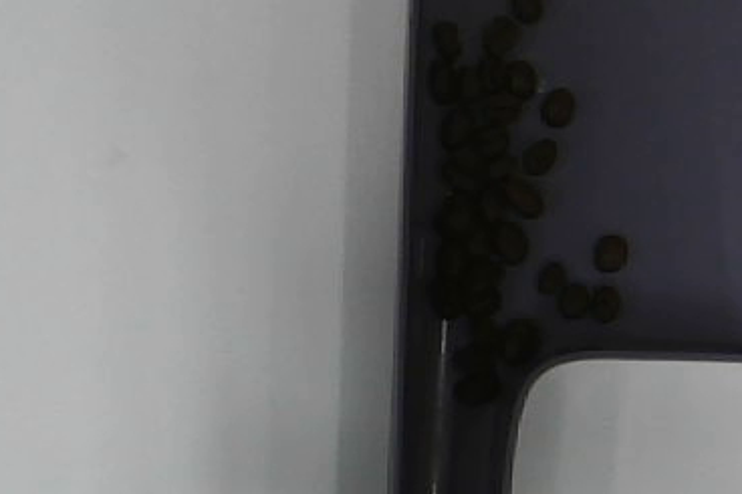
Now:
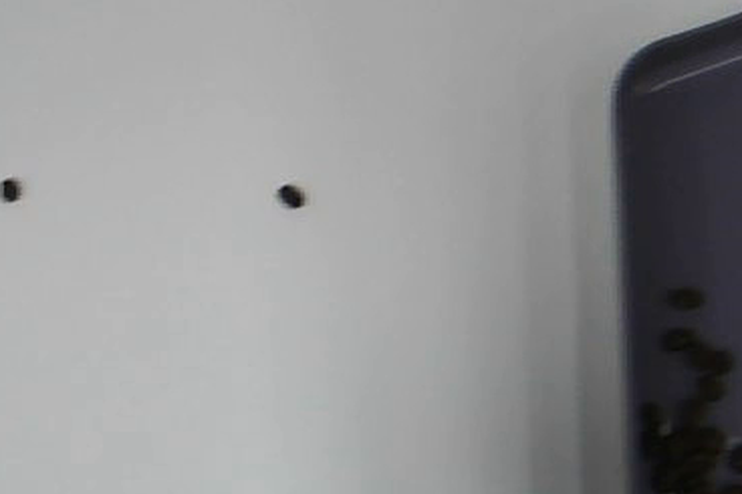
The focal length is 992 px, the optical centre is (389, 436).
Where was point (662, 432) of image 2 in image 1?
[457, 63]
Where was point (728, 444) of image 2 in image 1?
[541, 85]
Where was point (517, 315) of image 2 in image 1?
out of view
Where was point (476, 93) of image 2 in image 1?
out of view
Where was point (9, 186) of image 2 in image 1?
out of view
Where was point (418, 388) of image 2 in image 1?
out of view
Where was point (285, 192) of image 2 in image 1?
out of view
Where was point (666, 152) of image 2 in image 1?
out of view
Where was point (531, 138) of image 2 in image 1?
out of view
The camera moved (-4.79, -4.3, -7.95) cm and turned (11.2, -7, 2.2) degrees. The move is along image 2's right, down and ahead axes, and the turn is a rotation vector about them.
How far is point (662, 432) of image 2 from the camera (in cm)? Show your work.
Match in image 1: (457, 63)
Lens distortion: small
With the camera's turn undone = (457, 63) rotated by (-11.2, 7, -2.2) degrees = (564, 264)
Shift in y = 264 − 432 = -168 px
Pixels from centre = 264 − 436 = -172 px
Depth = (focal length × move down − pixels from centre × move ahead) / shift = (992 × (-4.3) − (-172) × (-7.95)) / (-168) = (-4265.6 − 1367.4) / (-168) = -5633 / (-168) = 33.5 cm
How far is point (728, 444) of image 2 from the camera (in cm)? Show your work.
Match in image 1: (541, 85)
Lens distortion: small
With the camera's turn undone = (541, 85) rotated by (-11.2, 7, -2.2) degrees = (648, 278)
Shift in y = 278 − 444 = -166 px
Pixels from centre = 278 − 436 = -158 px
Depth = (focal length × move down − pixels from centre × move ahead) / shift = (992 × (-4.3) − (-158) × (-7.95)) / (-166) = (-4265.6 − 1256.1) / (-166) = -5521.7 / (-166) = 33.3 cm
